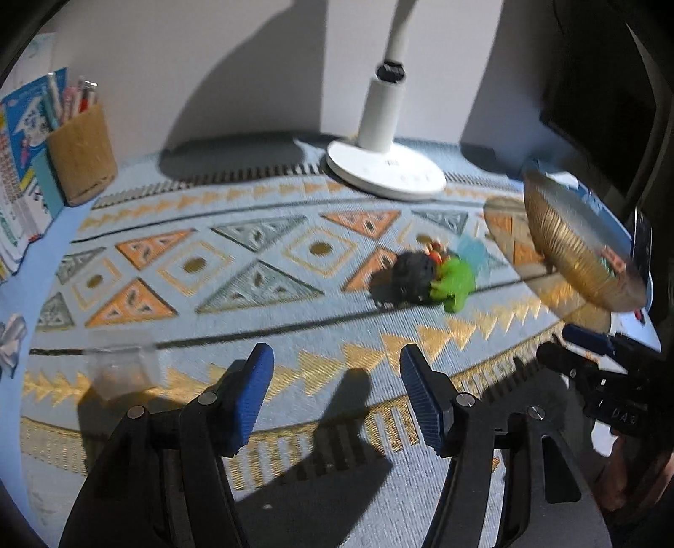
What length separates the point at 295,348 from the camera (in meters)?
0.146

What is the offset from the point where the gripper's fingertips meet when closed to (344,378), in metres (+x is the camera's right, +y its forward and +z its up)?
(0.007, 0.008, -0.020)

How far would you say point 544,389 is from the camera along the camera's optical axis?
14.0 centimetres

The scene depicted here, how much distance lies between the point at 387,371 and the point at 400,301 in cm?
5.5

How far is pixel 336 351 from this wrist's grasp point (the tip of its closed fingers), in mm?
20

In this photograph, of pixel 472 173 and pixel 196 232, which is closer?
pixel 196 232

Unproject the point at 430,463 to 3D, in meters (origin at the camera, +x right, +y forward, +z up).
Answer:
(0.053, 0.108, -0.099)

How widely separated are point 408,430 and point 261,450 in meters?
0.079

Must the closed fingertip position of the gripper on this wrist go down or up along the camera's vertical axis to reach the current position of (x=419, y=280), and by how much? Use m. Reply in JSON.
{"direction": "up", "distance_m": 0.036}

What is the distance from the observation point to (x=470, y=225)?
0.867ft

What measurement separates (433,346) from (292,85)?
0.355 metres

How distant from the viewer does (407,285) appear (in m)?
0.165

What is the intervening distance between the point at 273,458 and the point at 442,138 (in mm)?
507

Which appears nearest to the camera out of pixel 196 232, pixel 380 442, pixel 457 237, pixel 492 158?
pixel 380 442

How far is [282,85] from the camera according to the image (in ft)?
0.896

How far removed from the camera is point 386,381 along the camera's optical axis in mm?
140

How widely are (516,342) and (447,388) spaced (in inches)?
5.46

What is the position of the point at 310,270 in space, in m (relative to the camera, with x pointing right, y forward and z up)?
(-0.017, 0.186, 0.008)

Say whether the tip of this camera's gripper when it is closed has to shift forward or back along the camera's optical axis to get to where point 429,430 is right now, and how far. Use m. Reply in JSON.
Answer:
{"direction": "back", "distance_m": 0.056}

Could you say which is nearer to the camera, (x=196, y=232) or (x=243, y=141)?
(x=196, y=232)

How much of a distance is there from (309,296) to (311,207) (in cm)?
10.5

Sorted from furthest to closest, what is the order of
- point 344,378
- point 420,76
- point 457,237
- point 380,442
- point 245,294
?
1. point 420,76
2. point 457,237
3. point 245,294
4. point 344,378
5. point 380,442

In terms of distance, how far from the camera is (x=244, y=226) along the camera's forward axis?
20.9 cm

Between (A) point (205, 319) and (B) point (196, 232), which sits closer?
(A) point (205, 319)

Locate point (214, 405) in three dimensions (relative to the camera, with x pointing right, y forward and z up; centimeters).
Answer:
(-3.8, 6.9, -3.9)

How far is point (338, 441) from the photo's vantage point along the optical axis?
0.114 metres

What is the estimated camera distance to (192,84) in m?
0.230
